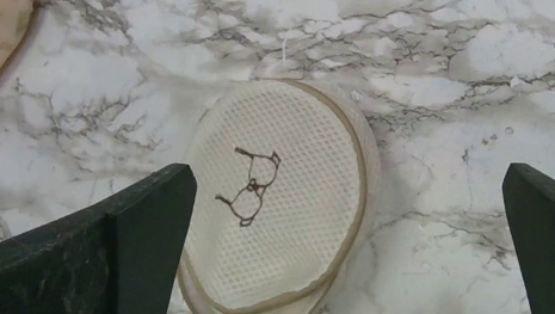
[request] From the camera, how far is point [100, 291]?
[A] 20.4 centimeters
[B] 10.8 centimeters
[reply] [B]
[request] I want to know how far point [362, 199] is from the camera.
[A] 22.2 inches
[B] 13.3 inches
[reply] [B]
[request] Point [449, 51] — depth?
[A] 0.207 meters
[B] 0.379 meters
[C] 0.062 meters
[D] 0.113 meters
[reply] [B]
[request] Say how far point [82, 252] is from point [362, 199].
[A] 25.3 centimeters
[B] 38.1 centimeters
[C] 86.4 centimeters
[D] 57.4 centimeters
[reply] [A]
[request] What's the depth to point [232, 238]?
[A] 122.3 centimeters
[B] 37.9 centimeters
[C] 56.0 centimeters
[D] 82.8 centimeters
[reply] [B]
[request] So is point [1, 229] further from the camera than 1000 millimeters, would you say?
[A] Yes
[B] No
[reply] [B]
